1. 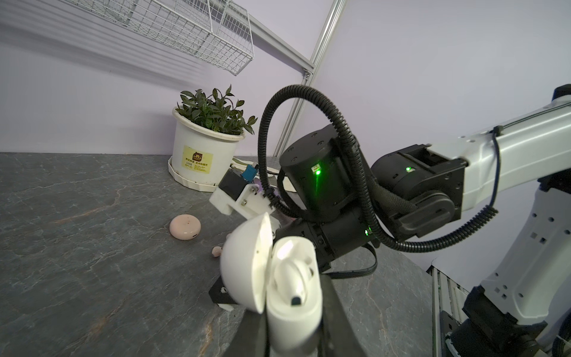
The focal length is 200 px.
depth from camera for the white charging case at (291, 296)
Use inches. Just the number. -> 2.7
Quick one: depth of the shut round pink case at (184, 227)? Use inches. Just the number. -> 13.6
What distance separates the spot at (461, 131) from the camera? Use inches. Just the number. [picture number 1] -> 23.9
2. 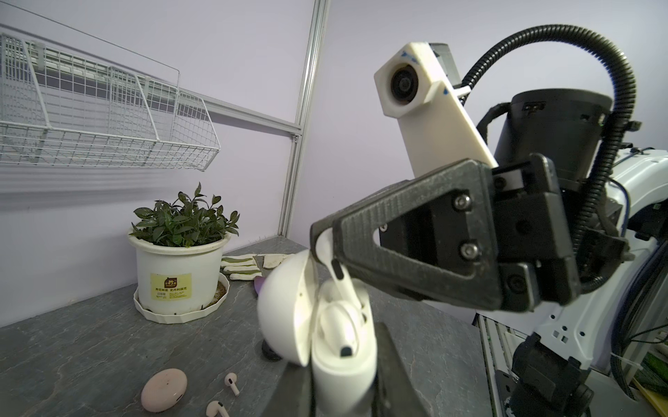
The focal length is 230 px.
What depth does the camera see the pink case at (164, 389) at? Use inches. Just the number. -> 12.1
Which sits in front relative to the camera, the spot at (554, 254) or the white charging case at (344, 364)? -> white charging case at (344, 364)
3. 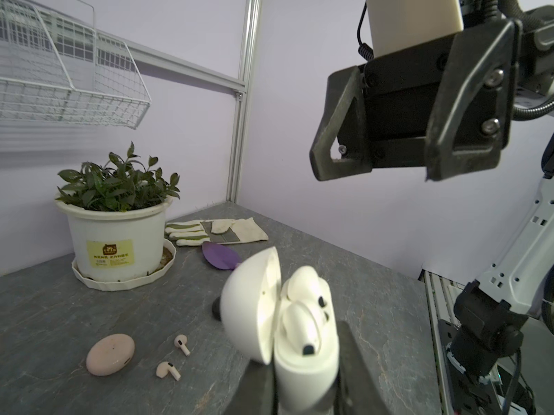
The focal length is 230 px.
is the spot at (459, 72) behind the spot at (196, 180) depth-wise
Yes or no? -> No.
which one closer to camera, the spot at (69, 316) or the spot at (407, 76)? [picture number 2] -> spot at (407, 76)
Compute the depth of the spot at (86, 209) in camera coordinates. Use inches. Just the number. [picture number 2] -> 17.1
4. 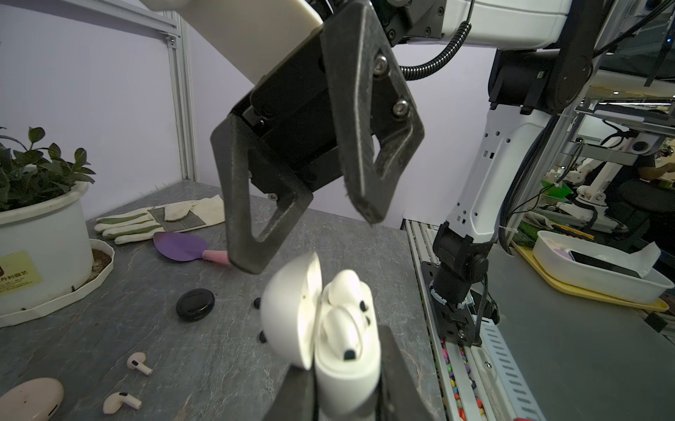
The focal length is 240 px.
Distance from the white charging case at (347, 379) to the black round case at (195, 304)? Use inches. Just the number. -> 14.4
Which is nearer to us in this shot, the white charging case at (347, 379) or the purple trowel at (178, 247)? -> white charging case
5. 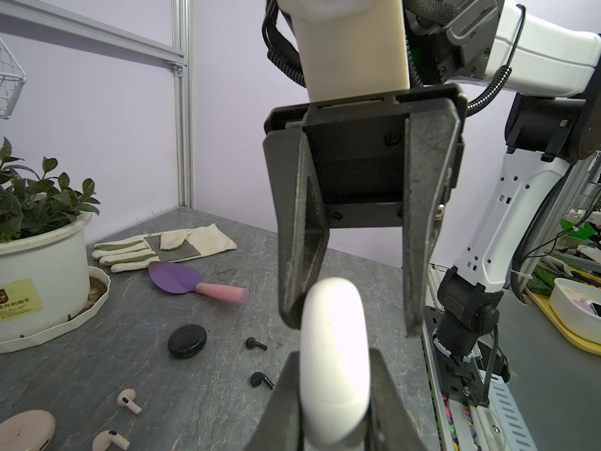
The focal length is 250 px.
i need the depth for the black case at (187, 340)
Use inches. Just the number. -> 15.1
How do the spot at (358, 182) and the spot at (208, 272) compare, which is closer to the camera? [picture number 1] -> spot at (358, 182)
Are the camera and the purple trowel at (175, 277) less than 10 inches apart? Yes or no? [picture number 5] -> No.
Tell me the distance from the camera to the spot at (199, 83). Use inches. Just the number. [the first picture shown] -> 22.1
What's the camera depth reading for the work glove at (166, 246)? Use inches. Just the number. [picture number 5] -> 23.5
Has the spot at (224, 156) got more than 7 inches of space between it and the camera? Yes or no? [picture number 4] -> No.
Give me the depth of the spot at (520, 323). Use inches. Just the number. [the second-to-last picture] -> 17.7
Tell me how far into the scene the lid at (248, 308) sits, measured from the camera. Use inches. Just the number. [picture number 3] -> 2.8
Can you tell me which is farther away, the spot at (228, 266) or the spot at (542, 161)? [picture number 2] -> spot at (228, 266)
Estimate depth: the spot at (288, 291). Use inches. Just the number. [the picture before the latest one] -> 3.0
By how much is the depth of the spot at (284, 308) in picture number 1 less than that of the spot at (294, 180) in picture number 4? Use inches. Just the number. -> 3.3
